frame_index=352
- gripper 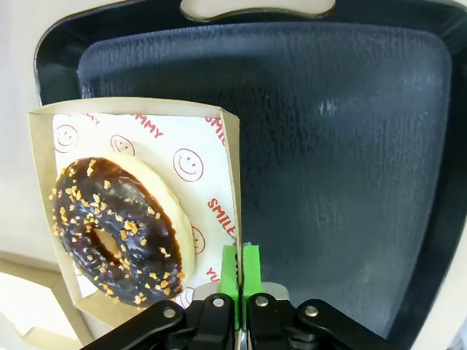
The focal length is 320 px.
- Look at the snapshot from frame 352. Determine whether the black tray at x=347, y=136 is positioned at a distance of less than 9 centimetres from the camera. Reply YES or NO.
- NO.
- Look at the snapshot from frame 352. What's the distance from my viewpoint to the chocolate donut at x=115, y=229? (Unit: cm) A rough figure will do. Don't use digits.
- Fourteen centimetres.
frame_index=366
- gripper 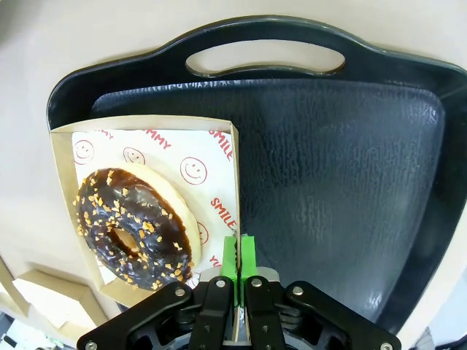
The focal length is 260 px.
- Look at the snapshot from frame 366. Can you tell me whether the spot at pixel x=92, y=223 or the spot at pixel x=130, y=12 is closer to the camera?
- The spot at pixel x=130, y=12.
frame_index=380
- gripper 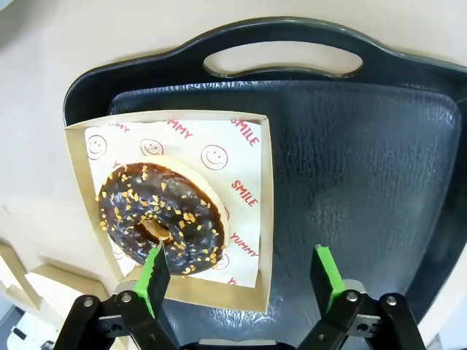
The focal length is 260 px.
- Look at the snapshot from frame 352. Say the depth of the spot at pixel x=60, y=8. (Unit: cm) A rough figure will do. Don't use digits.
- Eighteen centimetres.
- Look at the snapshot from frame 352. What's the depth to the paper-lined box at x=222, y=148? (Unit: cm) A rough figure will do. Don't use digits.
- Fourteen centimetres.
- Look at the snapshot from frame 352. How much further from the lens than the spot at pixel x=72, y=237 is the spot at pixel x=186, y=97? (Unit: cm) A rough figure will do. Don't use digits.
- Four centimetres.
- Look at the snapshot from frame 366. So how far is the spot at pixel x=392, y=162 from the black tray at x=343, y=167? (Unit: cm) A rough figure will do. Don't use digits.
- Four centimetres.
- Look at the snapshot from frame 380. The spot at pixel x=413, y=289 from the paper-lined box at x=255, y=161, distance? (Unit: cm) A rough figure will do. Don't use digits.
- Nineteen centimetres.
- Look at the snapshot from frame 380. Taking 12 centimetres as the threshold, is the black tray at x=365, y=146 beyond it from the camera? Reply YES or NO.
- YES.
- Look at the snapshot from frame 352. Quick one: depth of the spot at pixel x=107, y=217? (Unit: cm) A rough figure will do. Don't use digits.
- Fourteen centimetres.
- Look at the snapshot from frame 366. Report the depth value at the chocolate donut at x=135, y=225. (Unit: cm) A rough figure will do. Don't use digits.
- Fourteen centimetres.
